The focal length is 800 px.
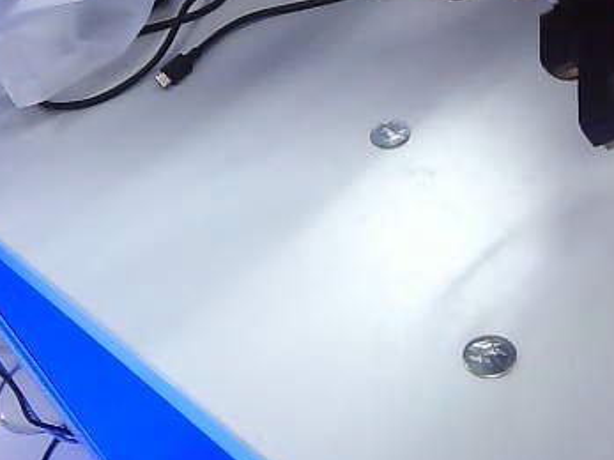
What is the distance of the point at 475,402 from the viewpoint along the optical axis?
281 mm

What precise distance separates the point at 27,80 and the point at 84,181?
7.9 cm

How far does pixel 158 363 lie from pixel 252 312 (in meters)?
0.04

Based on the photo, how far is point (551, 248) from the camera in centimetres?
32.5

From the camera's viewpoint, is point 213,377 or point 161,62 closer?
point 213,377

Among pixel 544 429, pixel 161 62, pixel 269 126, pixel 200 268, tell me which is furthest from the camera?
pixel 161 62

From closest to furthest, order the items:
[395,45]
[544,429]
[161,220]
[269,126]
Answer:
[544,429] → [161,220] → [269,126] → [395,45]

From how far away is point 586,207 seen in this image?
0.34m

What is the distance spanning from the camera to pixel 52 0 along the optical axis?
49.2cm

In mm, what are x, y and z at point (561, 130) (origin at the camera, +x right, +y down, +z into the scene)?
(114, -44, 373)

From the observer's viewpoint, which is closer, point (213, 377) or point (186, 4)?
point (213, 377)

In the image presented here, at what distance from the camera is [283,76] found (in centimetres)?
44.9

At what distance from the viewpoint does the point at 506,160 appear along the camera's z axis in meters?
0.37

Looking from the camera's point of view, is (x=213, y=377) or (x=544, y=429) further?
(x=213, y=377)

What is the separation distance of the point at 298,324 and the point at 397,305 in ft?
0.13

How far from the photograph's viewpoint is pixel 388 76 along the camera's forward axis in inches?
16.87

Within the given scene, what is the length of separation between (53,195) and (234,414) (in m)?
0.18

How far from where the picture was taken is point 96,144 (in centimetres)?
44.0

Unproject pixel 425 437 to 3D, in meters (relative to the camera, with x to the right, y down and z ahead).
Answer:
(0.041, 0.072, 0.274)

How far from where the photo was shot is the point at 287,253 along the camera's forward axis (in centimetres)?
35.1

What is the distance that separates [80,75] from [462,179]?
0.765 feet

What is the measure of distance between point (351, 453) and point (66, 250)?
0.597 ft

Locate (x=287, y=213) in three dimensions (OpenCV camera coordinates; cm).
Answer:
(-0.9, -0.8, 36.9)
